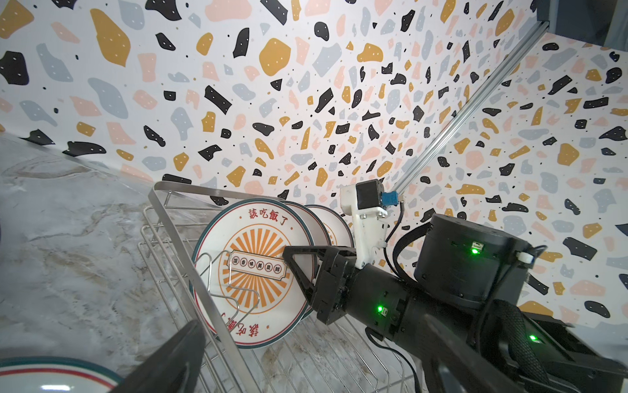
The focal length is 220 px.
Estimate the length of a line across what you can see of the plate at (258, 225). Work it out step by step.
Actual size ~ 17.8 cm
Edges: (229, 206), (293, 327)
Size in pixels = sqrt((293 - 229)**2 + (327 - 206)**2) = 137 px
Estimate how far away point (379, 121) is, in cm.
65.2
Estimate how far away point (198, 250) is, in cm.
31.5
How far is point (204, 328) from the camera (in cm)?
27.1
